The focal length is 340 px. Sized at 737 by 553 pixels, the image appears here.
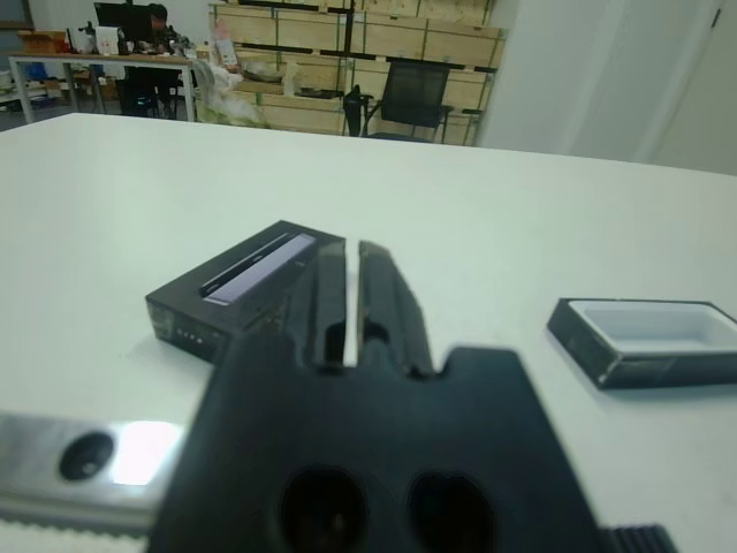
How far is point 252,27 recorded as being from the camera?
8.643 ft

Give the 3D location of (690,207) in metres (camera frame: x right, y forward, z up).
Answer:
(0.474, 0.459, 0.097)

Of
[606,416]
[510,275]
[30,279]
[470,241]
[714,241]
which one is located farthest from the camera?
[714,241]

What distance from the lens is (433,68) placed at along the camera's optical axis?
2.314 metres

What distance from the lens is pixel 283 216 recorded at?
320mm

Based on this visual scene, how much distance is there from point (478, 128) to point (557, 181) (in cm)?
253.8

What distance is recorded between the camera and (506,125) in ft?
8.445

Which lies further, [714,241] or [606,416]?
[714,241]

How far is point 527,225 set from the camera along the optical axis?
1.156ft

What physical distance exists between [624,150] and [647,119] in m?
0.242

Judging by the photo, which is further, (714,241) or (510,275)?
(714,241)

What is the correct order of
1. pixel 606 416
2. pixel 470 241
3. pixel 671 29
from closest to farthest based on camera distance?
pixel 606 416
pixel 470 241
pixel 671 29

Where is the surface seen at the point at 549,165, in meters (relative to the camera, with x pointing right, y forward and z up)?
(0.356, 0.600, 0.199)

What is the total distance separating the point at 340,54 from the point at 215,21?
0.995m

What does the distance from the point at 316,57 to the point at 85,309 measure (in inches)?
122.03

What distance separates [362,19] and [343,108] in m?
0.594

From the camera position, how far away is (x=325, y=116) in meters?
2.634

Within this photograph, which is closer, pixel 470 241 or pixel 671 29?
pixel 470 241

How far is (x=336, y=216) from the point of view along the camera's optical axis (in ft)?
1.082

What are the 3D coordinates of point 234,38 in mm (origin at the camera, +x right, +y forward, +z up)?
(-903, 2673, 1893)

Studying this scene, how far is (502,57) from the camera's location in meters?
2.395

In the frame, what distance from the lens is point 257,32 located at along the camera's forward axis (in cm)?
265.2

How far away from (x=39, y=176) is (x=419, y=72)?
251.4 centimetres
